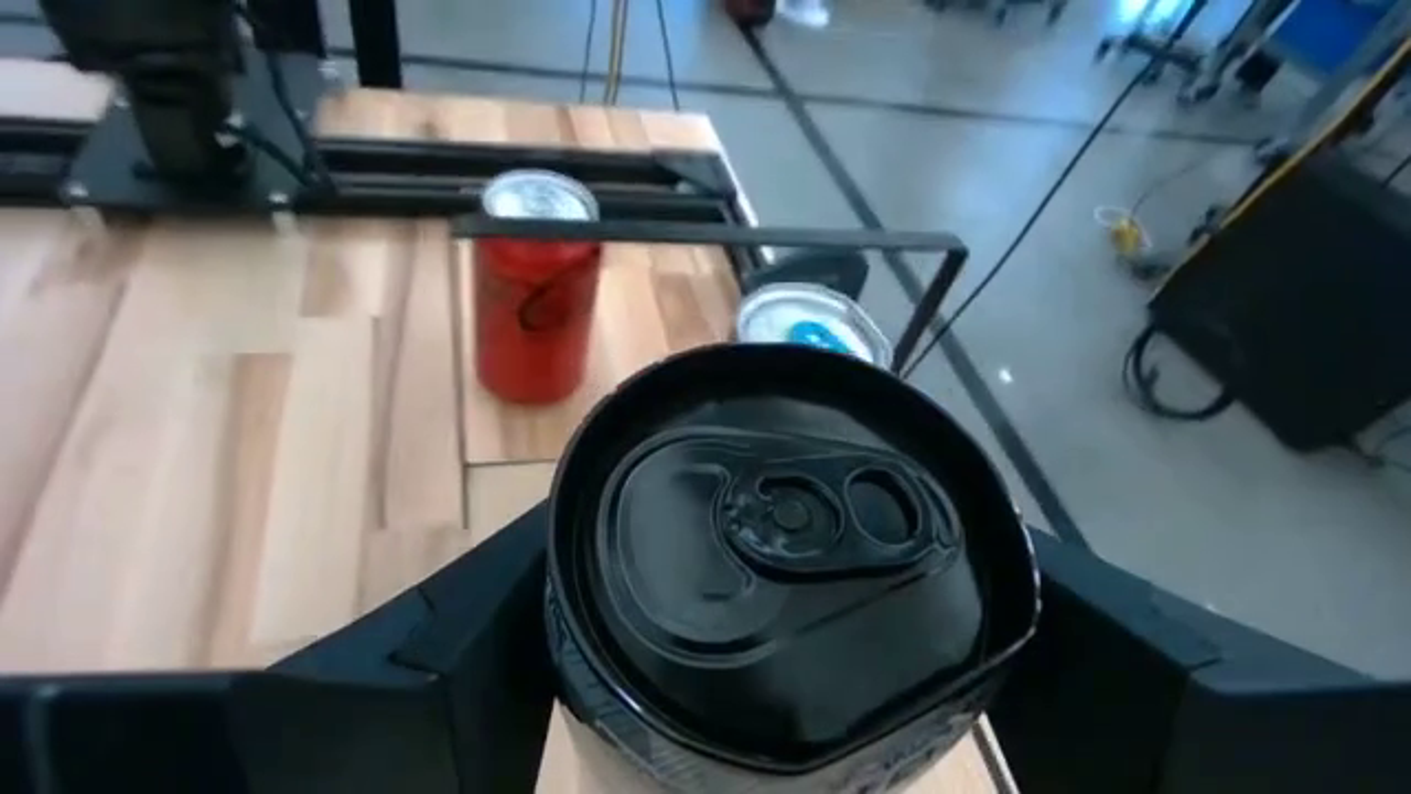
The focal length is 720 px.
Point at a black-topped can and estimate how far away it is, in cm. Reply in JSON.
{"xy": [790, 607], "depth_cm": 7.8}
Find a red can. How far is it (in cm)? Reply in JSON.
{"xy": [536, 274], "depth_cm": 34.0}
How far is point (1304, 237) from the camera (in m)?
1.699
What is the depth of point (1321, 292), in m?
1.700
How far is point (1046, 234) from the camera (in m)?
2.372
